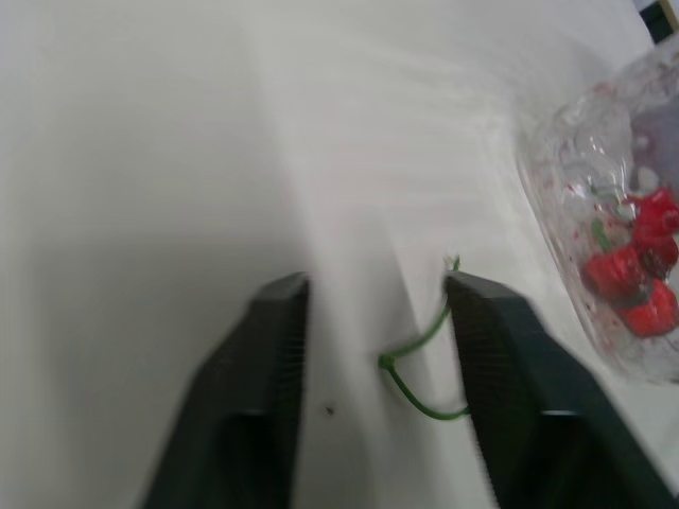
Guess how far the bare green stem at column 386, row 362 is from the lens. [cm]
about 11.1 cm
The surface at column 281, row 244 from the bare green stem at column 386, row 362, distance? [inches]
about 1.6 in
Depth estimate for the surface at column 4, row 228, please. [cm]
about 7.4 cm
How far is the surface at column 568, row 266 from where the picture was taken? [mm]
about 194 mm
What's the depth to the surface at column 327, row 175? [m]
about 0.121 m
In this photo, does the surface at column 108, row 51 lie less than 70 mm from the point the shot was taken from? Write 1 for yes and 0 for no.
0
